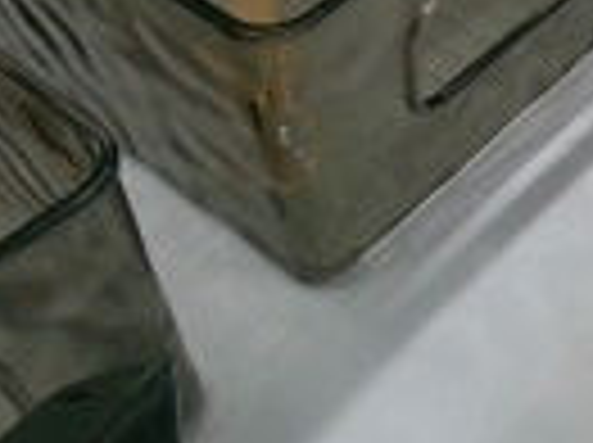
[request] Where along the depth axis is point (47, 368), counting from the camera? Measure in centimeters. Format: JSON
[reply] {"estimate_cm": 17}
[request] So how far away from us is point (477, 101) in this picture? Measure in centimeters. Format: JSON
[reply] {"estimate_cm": 24}
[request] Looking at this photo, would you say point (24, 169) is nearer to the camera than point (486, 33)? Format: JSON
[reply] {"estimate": true}
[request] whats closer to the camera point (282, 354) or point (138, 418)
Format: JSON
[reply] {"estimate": "point (138, 418)"}
